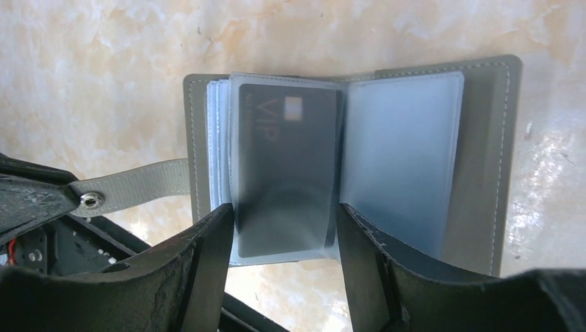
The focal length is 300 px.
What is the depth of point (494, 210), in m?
0.136
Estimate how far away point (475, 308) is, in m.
0.044
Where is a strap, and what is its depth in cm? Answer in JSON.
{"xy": [112, 193], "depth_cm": 14.6}
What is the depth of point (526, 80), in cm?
12.4
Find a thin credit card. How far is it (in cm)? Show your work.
Position in the image: (287, 114)
Endpoints: (285, 252), (288, 87)
Size in the image = √((288 − 285)² + (252 − 87)²) = 165 px
Physical size ≈ 8.2 cm
Depth = focal length × physical size ÷ size in the image = 300 × 8.2 ÷ 165 = 14.9 cm
